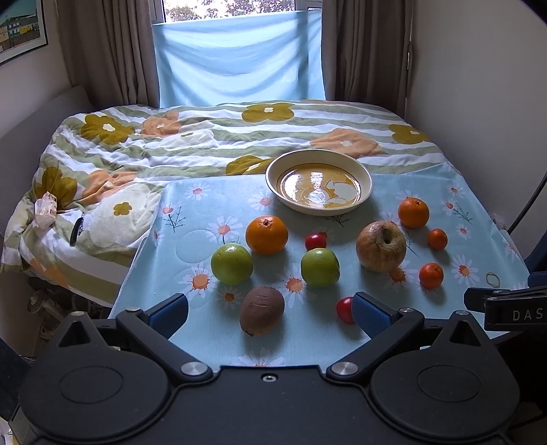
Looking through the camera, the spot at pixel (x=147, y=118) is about 126.9cm away.
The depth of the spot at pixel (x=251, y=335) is 28.2cm.
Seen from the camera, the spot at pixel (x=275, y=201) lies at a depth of 46.7cm.
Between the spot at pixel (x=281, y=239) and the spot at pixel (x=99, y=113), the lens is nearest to the spot at pixel (x=281, y=239).
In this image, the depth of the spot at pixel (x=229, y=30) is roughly 121.5cm.
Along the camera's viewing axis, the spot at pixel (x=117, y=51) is 105.2cm out.
